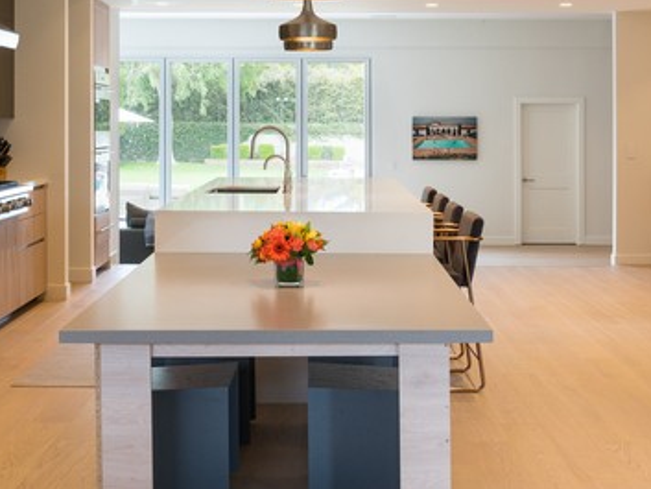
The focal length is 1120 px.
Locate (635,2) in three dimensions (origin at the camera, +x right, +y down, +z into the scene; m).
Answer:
(2.70, -2.11, 9.62)

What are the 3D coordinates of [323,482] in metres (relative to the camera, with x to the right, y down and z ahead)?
(-0.01, 0.78, 3.79)

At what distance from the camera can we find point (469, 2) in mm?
9858

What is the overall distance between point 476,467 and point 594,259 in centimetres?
728

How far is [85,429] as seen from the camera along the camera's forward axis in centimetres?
511

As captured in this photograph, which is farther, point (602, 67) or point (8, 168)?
point (602, 67)

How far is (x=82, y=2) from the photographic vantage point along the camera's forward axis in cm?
899

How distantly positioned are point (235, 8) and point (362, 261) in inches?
263

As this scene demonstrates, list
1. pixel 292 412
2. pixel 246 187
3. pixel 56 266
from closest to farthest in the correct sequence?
pixel 292 412, pixel 246 187, pixel 56 266

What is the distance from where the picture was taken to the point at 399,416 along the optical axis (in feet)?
11.9

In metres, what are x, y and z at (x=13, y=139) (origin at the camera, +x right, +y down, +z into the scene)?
(-2.34, -0.79, 8.33)

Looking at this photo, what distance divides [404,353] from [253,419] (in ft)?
5.13

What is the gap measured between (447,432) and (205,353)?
80 centimetres

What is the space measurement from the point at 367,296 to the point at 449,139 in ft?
30.5

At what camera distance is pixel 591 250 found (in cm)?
1262

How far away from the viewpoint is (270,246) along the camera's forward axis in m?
3.92

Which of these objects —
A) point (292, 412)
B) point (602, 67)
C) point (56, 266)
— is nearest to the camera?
point (292, 412)

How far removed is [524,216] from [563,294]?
4101 millimetres

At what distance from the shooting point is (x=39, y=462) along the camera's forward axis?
4.61 meters

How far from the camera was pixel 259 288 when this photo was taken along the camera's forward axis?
4.08 meters

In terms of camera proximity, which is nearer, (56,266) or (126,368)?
(126,368)

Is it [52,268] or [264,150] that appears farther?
[264,150]

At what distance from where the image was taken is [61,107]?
8290 mm
